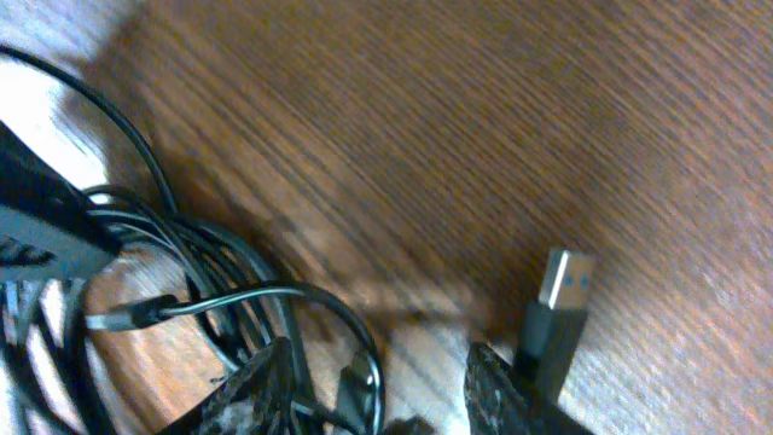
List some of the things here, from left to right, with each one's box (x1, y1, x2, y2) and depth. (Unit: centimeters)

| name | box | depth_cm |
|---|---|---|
| black cable | [0, 45, 385, 434] | 11.8 |
| black USB connector | [86, 295, 179, 332] | 11.4 |
| black cable | [87, 283, 384, 430] | 11.4 |
| black USB connector | [511, 249, 593, 404] | 9.1 |

